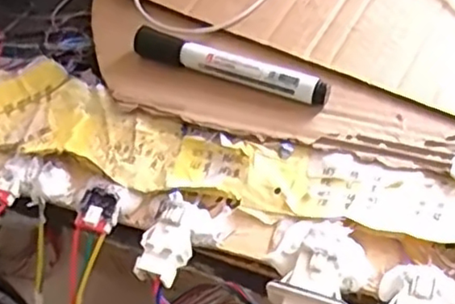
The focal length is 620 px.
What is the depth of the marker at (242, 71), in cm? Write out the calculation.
Edge pixels: (134, 38), (327, 96)
Real size across the view ≈ 13.0 cm
Size in the image = √((327 - 134)² + (96 - 38)²) = 202 px
Distance = focal length · real size / size in the image = 620 · 13.0 / 202 = 39.9 cm
